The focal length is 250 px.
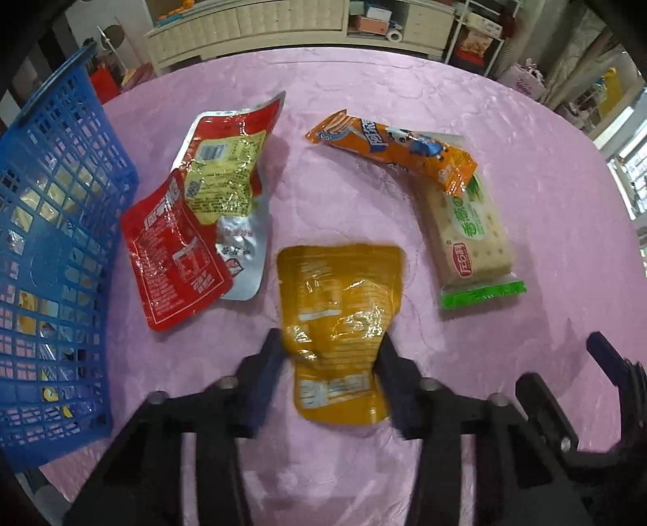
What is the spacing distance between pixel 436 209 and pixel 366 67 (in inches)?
7.60

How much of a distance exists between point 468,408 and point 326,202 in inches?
4.87

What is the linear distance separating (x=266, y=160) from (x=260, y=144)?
0.017 meters

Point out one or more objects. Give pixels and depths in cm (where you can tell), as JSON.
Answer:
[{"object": "silver-and-red pouch", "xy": [226, 177], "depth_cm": 12.9}, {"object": "red pouch", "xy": [173, 259], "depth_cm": 11.8}, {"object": "yellow pouch", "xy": [340, 299], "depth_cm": 10.9}, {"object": "orange bar", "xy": [393, 145], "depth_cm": 12.4}, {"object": "blue basket", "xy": [52, 242]}, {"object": "green-sealed cracker pack", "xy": [468, 235], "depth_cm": 12.1}]

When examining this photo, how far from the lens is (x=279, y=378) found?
0.110 m

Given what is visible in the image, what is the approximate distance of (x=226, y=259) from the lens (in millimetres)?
120

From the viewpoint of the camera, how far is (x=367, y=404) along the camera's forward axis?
100mm

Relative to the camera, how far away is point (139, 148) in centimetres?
15.6

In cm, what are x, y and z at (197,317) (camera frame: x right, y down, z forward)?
(-6.9, 2.4, 11.7)

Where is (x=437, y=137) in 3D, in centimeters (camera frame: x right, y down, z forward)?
(7.8, -9.6, 14.5)

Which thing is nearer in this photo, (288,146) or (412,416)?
(412,416)

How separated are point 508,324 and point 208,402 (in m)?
0.160

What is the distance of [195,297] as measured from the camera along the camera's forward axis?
0.376 ft

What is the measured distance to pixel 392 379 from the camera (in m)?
0.086

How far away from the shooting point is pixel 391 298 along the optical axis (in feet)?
0.365

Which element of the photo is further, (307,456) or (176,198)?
(176,198)

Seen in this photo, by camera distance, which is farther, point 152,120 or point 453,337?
point 152,120

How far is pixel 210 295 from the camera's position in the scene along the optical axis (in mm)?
115
